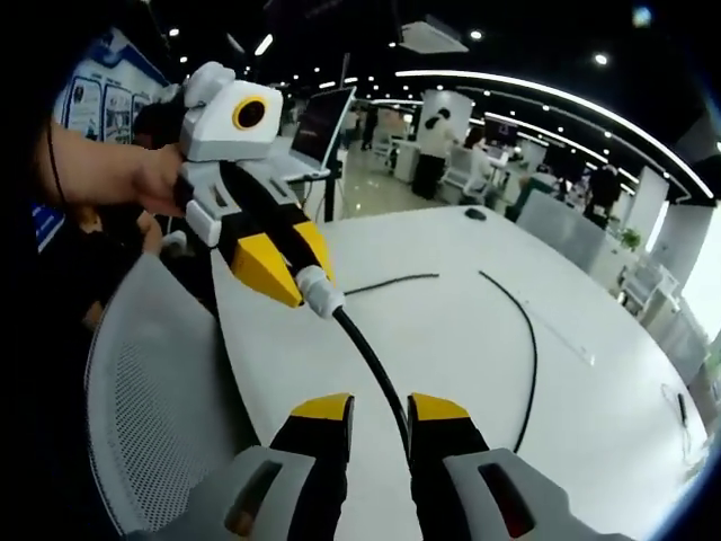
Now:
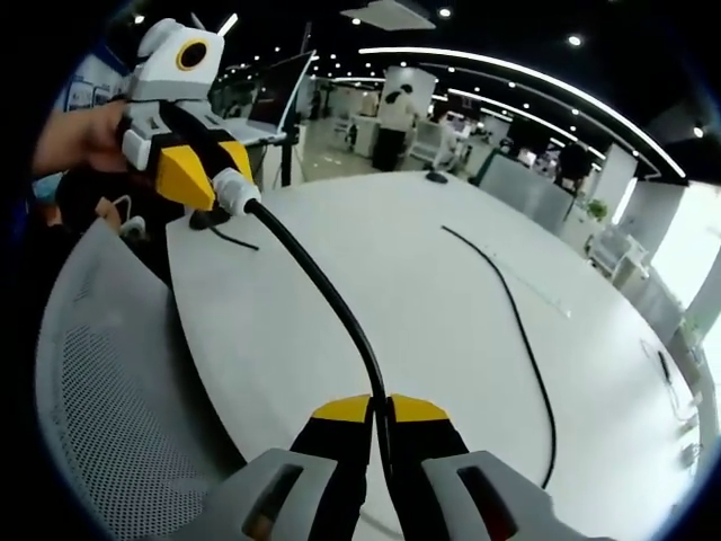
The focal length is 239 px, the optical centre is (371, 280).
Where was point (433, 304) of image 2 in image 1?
[464, 355]
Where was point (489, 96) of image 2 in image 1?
[524, 119]
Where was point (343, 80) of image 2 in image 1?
[381, 102]
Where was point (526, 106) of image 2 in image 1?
[561, 130]
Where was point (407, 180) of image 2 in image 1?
[447, 217]
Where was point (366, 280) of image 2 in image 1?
[405, 329]
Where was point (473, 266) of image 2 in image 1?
[505, 315]
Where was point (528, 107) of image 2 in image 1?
[563, 131]
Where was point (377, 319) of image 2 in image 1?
[412, 369]
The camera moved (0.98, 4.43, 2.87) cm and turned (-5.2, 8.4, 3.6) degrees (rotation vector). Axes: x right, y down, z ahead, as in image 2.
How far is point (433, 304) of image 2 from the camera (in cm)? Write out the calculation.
Same point in image 1: (464, 355)
Lens distortion: too large to triangulate
Estimated depth ≈ 35.4 cm
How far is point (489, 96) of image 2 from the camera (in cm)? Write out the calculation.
Same point in image 1: (524, 119)
Lens distortion: too large to triangulate
Estimated depth ≈ 404.9 cm
